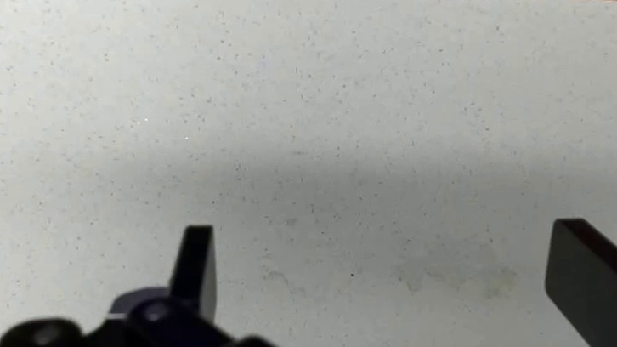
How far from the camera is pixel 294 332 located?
2.177 feet

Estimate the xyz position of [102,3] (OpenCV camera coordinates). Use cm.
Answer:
(-18.3, -15.0, 53.8)

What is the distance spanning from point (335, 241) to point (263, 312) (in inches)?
4.23

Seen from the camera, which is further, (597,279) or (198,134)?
(198,134)

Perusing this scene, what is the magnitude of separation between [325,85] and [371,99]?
0.158 feet

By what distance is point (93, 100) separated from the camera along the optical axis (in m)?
0.561

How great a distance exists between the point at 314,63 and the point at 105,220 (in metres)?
0.253

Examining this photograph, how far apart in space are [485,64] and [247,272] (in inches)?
12.29

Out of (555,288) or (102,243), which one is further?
(102,243)

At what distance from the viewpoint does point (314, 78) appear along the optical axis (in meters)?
0.588

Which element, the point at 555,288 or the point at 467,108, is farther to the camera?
the point at 467,108

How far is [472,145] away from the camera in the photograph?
2.077ft

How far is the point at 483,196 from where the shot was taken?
652 mm

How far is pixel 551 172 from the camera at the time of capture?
2.152 feet

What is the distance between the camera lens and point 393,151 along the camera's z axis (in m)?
0.622

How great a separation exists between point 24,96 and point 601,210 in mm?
592

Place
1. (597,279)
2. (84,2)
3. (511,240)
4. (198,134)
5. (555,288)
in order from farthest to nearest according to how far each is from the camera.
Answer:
(511,240)
(198,134)
(84,2)
(555,288)
(597,279)

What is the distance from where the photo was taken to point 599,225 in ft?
2.246

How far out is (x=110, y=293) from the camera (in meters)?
0.618

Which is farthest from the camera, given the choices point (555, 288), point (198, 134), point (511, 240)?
point (511, 240)

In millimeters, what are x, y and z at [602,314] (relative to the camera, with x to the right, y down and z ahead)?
(64, 31, 142)

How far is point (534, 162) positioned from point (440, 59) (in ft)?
0.491

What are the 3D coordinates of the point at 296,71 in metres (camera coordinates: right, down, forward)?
(-0.012, -0.096, 0.584)
